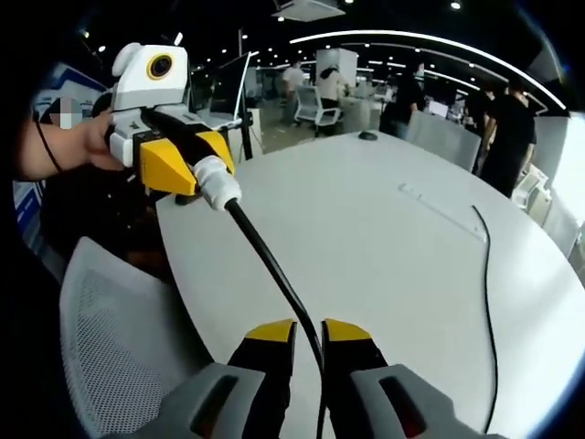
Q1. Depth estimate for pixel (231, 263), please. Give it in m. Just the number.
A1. 0.31

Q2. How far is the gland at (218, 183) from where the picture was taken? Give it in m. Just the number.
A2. 0.09

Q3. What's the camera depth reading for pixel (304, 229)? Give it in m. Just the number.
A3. 0.37

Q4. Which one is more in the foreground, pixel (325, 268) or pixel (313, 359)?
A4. pixel (313, 359)

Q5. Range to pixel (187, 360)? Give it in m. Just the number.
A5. 0.19

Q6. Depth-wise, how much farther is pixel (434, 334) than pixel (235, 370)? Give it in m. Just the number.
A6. 0.15

